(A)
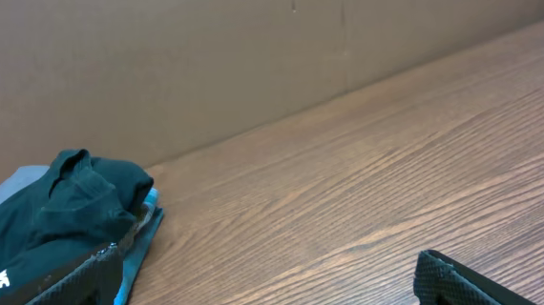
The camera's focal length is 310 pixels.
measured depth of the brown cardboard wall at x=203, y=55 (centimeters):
54.4
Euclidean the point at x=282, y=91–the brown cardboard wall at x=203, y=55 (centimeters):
17.0
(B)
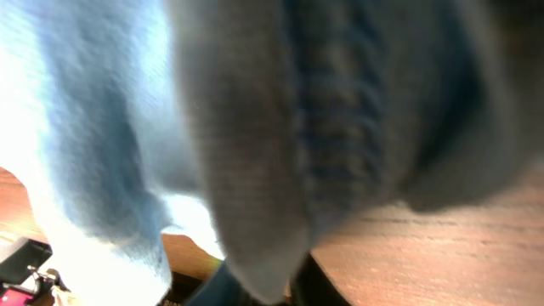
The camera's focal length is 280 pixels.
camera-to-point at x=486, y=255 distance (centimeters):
6.8
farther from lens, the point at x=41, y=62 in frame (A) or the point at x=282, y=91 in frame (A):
point at x=282, y=91 in frame (A)
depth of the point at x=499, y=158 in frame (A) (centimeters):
36.9
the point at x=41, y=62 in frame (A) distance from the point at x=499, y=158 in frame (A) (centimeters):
65.3
